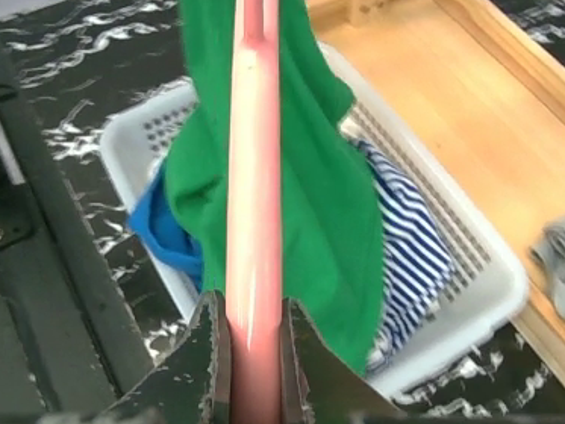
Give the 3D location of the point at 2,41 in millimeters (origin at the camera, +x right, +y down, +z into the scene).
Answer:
(-366, -222, 767)

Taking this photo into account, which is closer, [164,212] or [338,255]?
[338,255]

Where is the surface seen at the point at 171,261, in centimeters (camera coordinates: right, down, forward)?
(-8.8, 3.9, 46.7)

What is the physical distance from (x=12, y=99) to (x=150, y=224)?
1.150 feet

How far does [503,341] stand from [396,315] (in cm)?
12.3

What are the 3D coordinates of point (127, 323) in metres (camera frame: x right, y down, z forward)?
(-0.151, 0.109, 0.573)

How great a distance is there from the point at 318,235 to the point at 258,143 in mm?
297

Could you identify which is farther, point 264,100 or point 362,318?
point 362,318

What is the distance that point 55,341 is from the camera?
1.820ft

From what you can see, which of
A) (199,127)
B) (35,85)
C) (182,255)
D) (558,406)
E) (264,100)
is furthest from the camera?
(35,85)

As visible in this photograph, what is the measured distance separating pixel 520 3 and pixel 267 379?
2.780 feet

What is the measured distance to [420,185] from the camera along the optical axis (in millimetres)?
560

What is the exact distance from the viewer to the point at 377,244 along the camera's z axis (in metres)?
0.480

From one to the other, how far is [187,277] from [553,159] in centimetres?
44.8

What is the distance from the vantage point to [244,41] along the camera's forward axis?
14.7 centimetres

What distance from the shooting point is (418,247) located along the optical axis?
0.525 metres

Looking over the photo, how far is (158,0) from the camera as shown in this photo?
0.811 metres

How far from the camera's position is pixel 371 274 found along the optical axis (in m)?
0.458

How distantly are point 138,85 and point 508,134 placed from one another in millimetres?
445

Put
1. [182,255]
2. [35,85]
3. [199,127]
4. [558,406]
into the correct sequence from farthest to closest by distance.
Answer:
[35,85], [558,406], [199,127], [182,255]

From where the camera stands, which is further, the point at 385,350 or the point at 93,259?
the point at 93,259

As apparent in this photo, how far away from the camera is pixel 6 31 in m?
0.777

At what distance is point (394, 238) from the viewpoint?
1.674 feet
